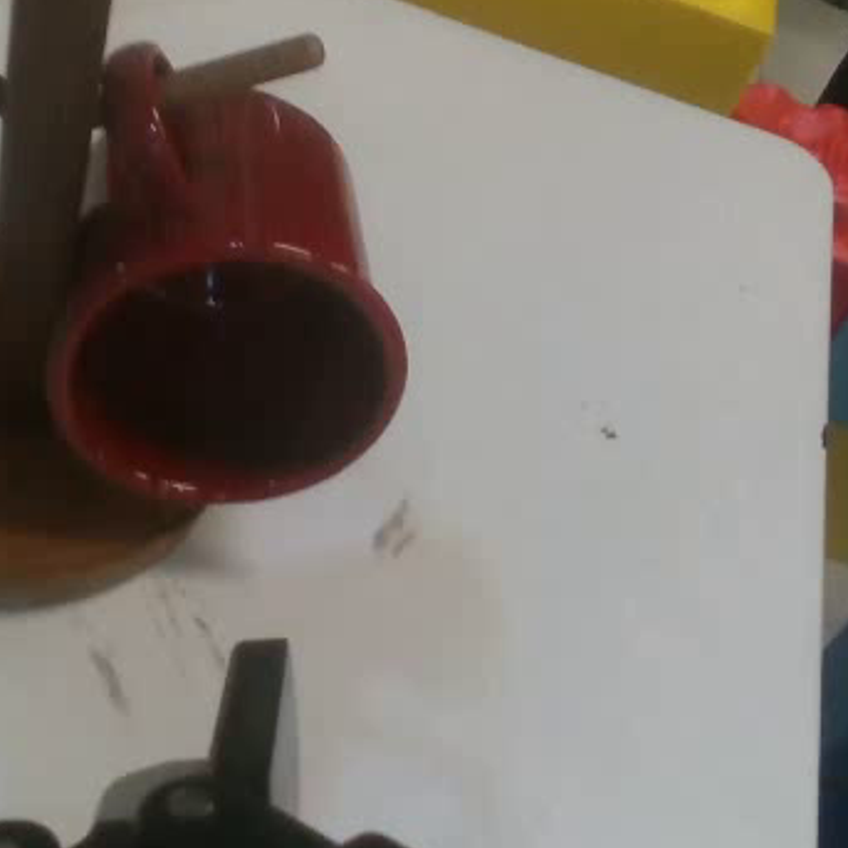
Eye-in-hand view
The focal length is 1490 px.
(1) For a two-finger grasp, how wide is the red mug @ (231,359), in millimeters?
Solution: 84 mm
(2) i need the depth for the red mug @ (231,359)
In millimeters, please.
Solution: 487 mm
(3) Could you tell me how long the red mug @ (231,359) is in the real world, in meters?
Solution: 0.119 m
